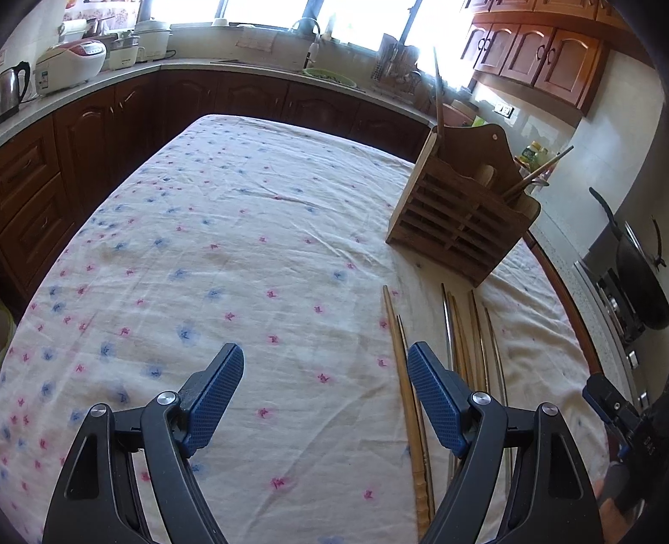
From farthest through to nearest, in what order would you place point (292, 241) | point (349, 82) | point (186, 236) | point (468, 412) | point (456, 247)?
point (349, 82), point (456, 247), point (292, 241), point (186, 236), point (468, 412)

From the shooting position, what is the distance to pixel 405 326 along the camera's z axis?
8.91 inches

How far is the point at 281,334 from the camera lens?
18.2cm

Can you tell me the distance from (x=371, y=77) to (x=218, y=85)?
88.7 cm

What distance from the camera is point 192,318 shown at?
6.48 inches

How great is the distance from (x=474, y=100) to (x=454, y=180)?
6.611ft

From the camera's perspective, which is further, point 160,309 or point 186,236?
point 186,236

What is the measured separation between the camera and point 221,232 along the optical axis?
9.02 inches

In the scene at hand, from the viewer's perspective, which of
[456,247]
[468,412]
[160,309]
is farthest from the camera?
[456,247]

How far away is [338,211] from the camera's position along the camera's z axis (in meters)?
0.315

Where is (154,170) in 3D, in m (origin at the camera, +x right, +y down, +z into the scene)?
(-0.230, -0.133, 0.265)

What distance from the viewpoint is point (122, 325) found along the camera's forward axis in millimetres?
138

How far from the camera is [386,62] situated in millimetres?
1163

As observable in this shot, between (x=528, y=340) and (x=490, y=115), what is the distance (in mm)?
1789

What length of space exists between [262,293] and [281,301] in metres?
0.016

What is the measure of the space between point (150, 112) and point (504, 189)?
1505 mm

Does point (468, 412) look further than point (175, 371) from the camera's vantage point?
No

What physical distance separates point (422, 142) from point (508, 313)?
3.787ft

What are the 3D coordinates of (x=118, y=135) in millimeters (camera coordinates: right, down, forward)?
(-942, -614, 747)

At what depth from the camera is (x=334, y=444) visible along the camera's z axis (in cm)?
14.0

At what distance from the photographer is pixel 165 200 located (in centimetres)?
23.4

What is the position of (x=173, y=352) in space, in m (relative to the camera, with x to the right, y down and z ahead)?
(-0.105, 0.052, 0.143)

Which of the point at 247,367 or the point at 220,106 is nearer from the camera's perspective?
the point at 247,367
